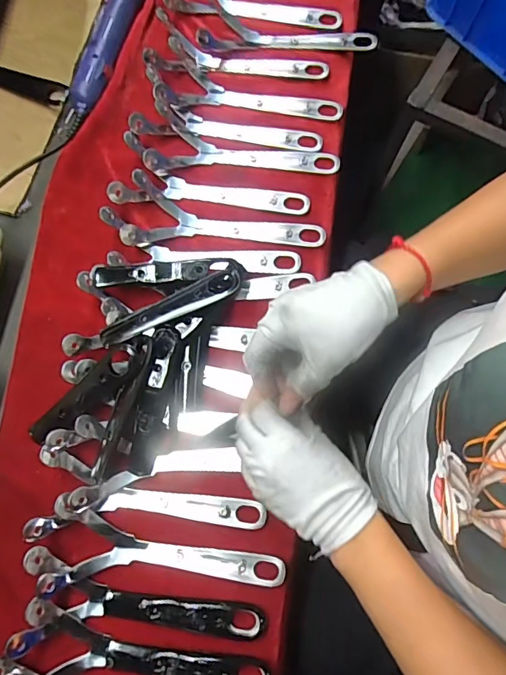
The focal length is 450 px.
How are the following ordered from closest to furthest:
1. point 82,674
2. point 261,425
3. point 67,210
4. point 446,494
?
point 446,494 < point 261,425 < point 82,674 < point 67,210

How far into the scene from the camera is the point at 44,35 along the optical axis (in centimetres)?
58.4

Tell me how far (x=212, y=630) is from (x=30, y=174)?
1.757 feet

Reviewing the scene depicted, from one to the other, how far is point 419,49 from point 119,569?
3.786ft

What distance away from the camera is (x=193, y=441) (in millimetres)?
459

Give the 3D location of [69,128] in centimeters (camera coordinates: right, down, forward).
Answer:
(-22.2, -25.1, 54.2)

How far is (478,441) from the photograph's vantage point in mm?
262

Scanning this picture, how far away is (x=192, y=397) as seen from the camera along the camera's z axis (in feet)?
1.518

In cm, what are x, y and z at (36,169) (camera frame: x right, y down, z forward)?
(-26.0, -20.2, 53.9)

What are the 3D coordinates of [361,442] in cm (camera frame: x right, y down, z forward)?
(16.4, 15.9, 69.2)

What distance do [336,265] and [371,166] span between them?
0.734m

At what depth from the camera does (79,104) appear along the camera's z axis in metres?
0.537

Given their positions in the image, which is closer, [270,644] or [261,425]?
[261,425]

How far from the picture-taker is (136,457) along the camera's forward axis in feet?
1.487

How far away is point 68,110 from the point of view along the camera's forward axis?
1.807 ft

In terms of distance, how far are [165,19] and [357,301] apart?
484mm

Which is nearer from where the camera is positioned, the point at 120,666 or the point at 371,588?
the point at 371,588

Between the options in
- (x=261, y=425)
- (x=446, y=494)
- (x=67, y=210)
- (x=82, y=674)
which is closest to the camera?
(x=446, y=494)

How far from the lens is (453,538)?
28.9cm

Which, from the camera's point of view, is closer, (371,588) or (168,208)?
(371,588)

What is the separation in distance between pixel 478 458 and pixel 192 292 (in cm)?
29.5

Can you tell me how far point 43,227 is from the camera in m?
0.513

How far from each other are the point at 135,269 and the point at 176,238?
7.3cm
